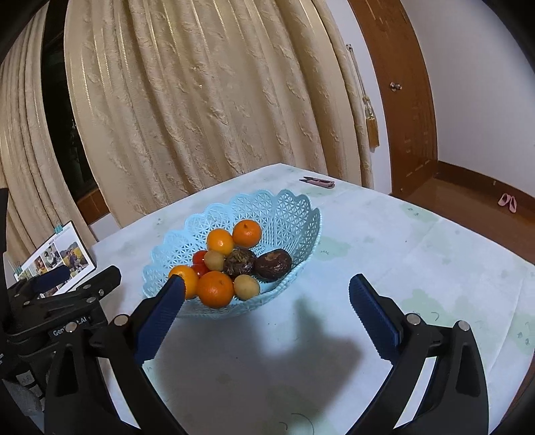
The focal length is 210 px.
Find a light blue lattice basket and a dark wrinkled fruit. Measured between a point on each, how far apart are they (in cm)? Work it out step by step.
Light blue lattice basket: at (287, 218), depth ≈ 27.0 cm
Dark wrinkled fruit: at (274, 265), depth ≈ 20.0 cm
Offset across the image ≈ 5.1 cm
Depth offset = 27.0 − 20.0 = 7.0 cm
Straight-line distance = √(offset across the image² + depth offset²) = √(5.1² + 7.0²) = 8.7 cm
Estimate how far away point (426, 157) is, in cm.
149.1
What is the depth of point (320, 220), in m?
0.19
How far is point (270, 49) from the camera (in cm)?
63.1
